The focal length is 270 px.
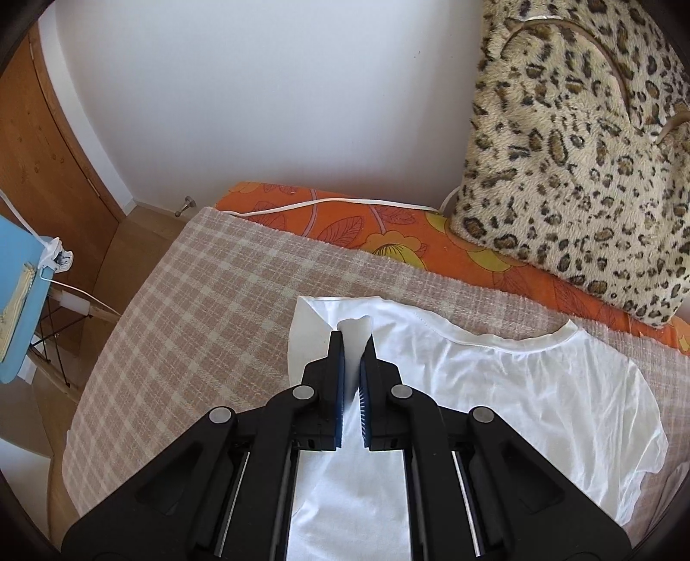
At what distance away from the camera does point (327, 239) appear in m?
0.296

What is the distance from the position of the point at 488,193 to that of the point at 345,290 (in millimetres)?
168

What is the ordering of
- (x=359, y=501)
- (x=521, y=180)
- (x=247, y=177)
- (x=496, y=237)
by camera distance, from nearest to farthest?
(x=359, y=501) < (x=521, y=180) < (x=496, y=237) < (x=247, y=177)

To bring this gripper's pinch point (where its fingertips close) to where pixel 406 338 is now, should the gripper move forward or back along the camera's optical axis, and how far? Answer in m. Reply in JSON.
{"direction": "forward", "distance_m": 0.069}

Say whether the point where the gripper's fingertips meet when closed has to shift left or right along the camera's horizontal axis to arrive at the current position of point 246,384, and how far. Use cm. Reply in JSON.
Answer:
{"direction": "left", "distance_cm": 8.9}

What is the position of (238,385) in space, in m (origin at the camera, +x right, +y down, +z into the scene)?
(-0.095, 0.099, 0.206)

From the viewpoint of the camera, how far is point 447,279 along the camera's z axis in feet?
0.791

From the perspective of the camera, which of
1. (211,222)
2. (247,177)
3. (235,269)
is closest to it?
(235,269)

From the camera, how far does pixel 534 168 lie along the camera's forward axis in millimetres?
188

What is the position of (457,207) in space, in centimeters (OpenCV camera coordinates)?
(11.5, -6.8, 25.5)

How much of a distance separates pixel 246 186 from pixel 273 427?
408 mm

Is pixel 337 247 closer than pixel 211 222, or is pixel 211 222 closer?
pixel 337 247

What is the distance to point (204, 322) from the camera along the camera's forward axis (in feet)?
0.813

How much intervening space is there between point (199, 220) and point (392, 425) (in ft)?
1.256

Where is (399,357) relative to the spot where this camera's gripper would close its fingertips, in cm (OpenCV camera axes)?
(3.8, 2.6, 6.0)

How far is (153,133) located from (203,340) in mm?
686

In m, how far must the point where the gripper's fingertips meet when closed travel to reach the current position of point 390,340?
0.076

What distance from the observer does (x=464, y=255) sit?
0.846 feet

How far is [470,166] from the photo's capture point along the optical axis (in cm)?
22.4

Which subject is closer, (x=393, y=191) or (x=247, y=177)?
(x=393, y=191)

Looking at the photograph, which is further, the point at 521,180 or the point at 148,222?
the point at 148,222

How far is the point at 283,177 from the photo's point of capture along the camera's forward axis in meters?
0.471

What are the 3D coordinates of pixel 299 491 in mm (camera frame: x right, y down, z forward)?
(-32, 145, 130)

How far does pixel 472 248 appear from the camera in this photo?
0.261 m

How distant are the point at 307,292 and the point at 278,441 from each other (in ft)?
0.656

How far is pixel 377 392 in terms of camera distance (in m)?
0.080

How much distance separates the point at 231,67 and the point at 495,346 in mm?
506
